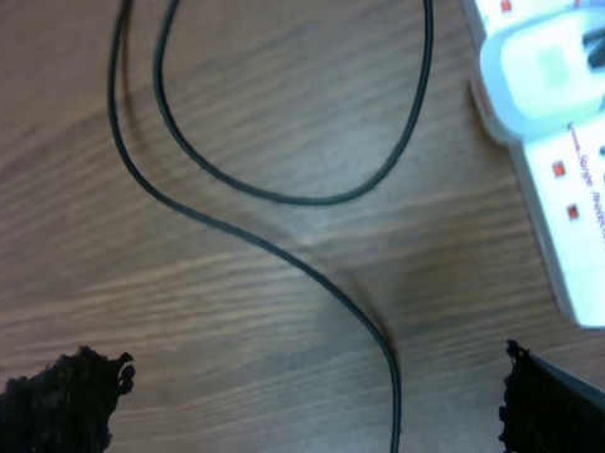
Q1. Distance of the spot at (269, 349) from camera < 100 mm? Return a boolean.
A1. false

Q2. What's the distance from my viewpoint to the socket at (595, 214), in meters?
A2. 0.193 m

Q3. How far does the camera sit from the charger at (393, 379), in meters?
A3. 0.241 m

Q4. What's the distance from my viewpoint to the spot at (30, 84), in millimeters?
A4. 286 mm

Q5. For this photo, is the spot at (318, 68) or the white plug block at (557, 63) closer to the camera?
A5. the white plug block at (557, 63)

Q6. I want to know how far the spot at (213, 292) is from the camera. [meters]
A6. 0.266 m

